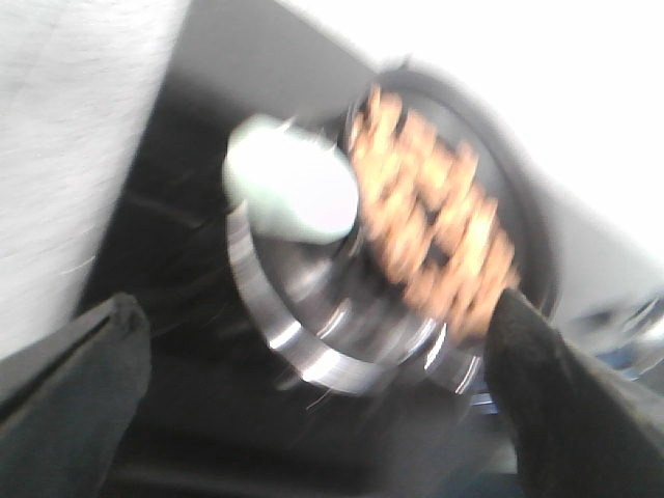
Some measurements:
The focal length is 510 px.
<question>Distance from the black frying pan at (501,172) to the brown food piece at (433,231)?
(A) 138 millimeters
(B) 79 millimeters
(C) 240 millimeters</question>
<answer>B</answer>
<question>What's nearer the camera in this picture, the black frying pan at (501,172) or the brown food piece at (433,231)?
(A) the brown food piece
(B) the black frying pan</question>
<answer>A</answer>
